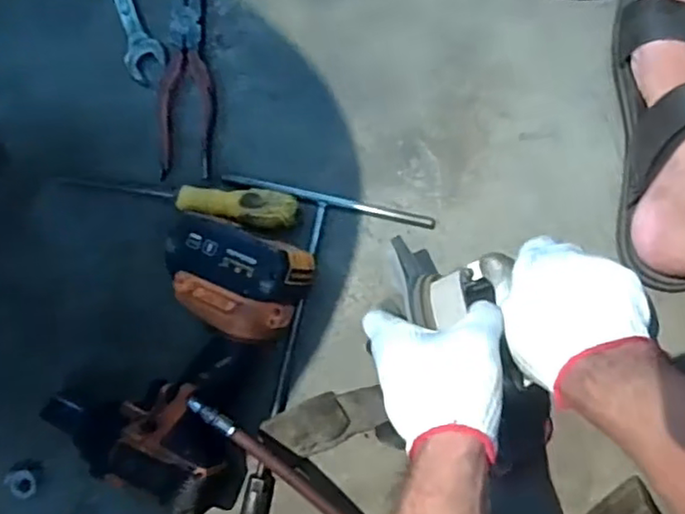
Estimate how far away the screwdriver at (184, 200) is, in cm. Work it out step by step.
Opposite edges: (66, 179), (298, 217)
Real size across the line of sight ≈ 21.1 cm
Apparent size = √((298 - 66)² + (217 - 179)²) = 235 px
Focal length ≈ 640 px
Distance from the camera = focal length · real size / apparent size = 640 · 21.1 / 235 = 57.5 cm
